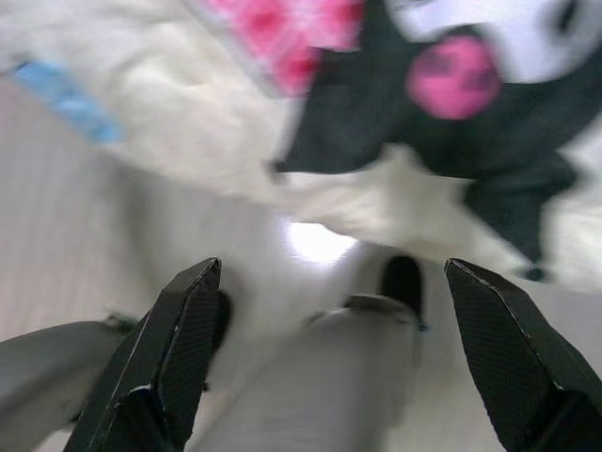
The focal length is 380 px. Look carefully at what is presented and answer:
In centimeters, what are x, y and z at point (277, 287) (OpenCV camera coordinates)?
(-4.3, 11.3, 65.5)

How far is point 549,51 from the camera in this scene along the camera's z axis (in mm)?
171

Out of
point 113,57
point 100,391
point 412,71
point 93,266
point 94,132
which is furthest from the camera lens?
point 93,266

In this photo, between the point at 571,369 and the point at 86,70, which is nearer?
the point at 571,369

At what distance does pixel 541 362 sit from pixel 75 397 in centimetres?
37.0

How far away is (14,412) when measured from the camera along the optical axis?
0.272 metres

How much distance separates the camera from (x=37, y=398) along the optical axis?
0.947 feet

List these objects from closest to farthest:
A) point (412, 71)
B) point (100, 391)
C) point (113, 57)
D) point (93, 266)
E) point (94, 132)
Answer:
point (100, 391)
point (412, 71)
point (113, 57)
point (94, 132)
point (93, 266)

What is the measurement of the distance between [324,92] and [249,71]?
1.58 inches

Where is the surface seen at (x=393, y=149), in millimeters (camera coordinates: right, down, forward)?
(47, -38, 200)

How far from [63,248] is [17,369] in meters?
0.519

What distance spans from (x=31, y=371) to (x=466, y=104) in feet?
1.162

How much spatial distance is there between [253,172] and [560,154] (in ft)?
0.547

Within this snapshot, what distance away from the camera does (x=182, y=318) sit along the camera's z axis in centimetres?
8.1

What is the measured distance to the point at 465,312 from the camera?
0.336 ft

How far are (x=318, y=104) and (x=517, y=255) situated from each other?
136 millimetres

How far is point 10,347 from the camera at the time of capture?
12.17 inches

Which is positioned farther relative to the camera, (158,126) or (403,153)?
(158,126)

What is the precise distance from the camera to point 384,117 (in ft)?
0.628

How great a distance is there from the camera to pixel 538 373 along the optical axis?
7.0 cm

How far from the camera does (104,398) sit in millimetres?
64

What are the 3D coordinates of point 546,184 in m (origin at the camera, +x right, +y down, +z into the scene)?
(0.122, -0.019, 0.192)
